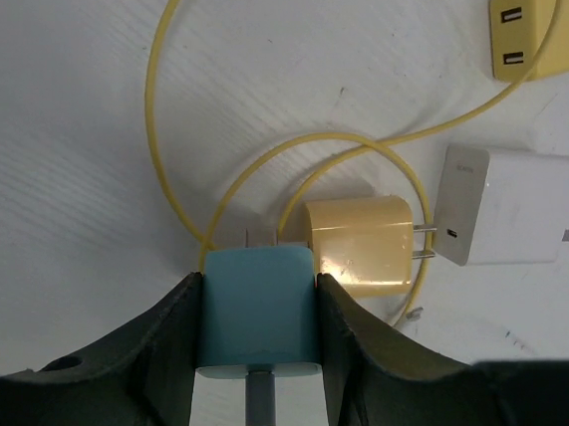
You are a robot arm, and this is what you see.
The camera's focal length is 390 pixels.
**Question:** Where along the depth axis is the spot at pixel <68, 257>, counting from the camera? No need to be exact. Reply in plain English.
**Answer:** About 157 millimetres.

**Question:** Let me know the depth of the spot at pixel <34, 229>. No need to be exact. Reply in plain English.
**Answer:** Estimated at 151 millimetres.

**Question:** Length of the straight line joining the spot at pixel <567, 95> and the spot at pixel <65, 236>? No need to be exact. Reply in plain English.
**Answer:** I get 252 millimetres.

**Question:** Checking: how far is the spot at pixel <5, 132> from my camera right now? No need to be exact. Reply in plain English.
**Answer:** 140 millimetres.

